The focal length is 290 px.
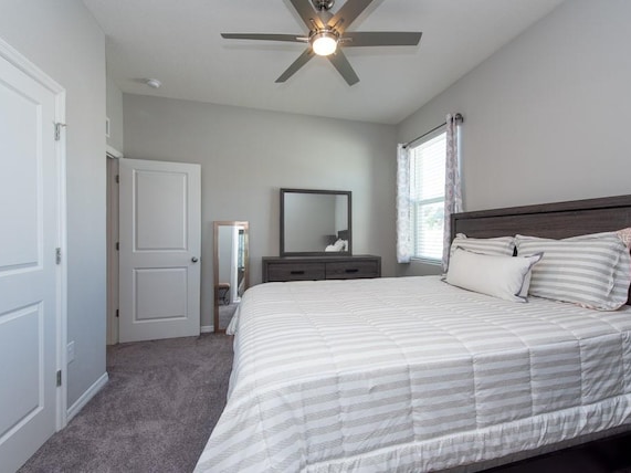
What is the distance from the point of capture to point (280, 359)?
980 mm

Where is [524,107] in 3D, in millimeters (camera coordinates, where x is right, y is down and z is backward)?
(1670, -1027, -2289)

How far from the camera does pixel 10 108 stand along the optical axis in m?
1.49

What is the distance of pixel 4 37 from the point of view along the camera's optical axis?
1433mm

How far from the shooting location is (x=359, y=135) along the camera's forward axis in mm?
4115

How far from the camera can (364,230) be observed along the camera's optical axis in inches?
162

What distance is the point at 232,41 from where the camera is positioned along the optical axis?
2.46 m

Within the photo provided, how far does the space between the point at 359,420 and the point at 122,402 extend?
1987 millimetres

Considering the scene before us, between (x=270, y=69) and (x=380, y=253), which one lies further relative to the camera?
(x=380, y=253)

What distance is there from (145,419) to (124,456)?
33 cm

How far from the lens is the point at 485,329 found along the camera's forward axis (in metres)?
1.21

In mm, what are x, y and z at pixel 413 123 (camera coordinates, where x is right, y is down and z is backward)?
(1292, -1478, -3799)

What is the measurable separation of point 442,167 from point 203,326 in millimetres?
3416

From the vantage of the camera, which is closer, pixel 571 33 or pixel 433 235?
pixel 571 33

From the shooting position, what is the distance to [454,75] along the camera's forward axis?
289cm

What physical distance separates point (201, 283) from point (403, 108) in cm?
333

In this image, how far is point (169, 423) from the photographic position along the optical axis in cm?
186

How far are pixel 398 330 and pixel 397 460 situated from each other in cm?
44

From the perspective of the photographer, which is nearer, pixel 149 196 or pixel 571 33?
pixel 571 33

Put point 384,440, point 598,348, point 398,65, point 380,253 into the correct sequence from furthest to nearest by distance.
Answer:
point 380,253 > point 398,65 > point 598,348 > point 384,440

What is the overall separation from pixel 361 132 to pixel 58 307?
3704 mm

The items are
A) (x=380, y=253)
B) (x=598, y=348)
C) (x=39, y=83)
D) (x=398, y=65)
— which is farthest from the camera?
(x=380, y=253)

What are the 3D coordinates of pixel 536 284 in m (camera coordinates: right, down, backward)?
(1.36, 0.29, -1.76)
